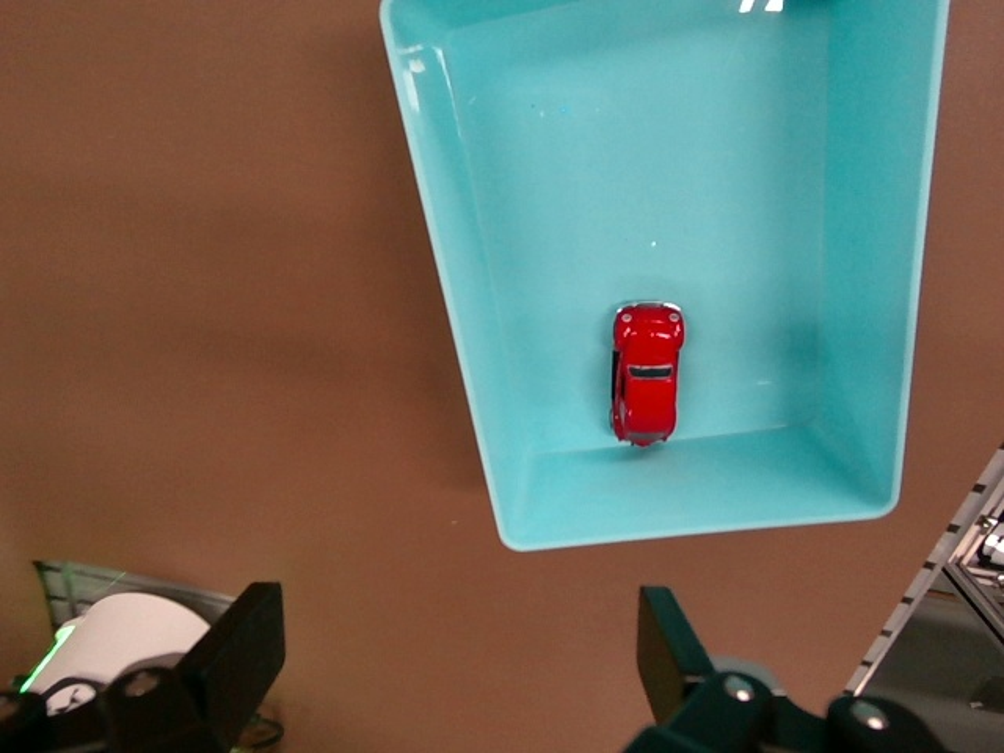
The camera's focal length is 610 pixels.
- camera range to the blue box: 14.7 in
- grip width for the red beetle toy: 1.7 in
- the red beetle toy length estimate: 4.0 in
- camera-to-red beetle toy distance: 15.6 in
